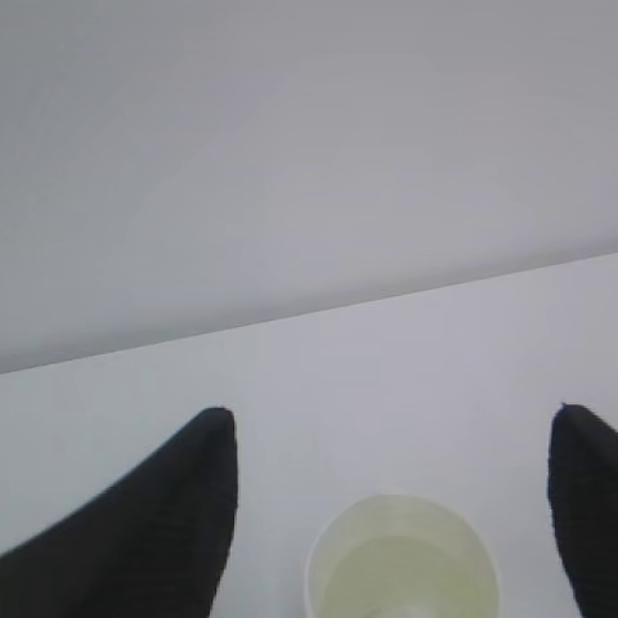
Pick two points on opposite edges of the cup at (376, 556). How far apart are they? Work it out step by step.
Real size: about 6.5 cm
Edges: (309, 556), (489, 556)
Apparent size = 489 - 309 = 180 px
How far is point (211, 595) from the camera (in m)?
0.11
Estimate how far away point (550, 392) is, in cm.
41.3
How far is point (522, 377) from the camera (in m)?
0.42
